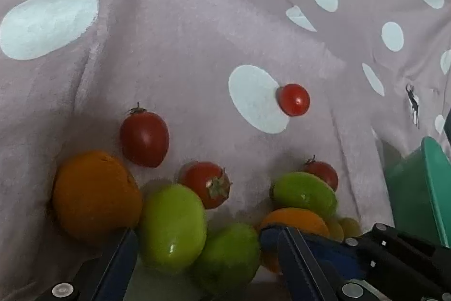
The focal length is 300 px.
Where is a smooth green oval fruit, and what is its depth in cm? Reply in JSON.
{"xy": [174, 229], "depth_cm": 12.9}
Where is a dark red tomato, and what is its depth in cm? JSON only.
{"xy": [144, 138], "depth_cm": 15.5}
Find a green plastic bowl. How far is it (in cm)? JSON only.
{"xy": [429, 205], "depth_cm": 20.0}
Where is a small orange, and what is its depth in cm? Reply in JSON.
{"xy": [96, 197], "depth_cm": 11.3}
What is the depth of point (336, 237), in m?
0.197
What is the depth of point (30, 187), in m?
0.104
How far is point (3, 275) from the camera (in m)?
0.085
